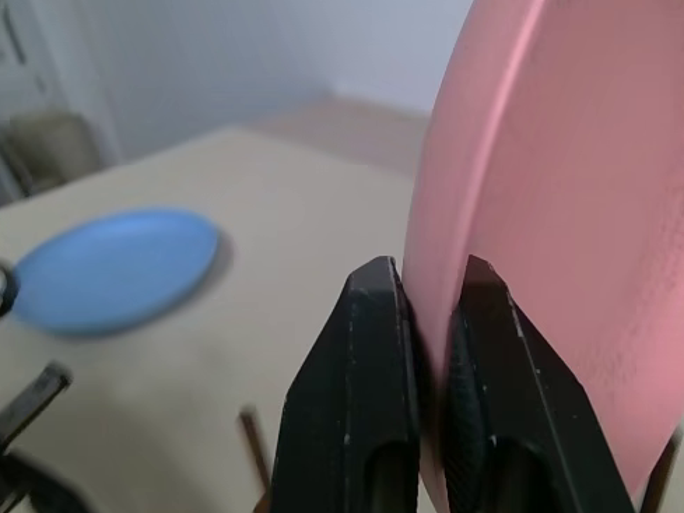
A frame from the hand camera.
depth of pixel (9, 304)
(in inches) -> approx. 9.2 inches
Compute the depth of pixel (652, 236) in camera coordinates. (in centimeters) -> approx. 17.8 centimeters
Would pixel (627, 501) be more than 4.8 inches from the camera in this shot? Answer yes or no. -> no
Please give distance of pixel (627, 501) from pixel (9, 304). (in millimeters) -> approx. 245 millimeters
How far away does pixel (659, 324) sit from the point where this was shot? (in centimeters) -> approx. 18.6 centimeters
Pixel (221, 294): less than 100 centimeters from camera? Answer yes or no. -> yes
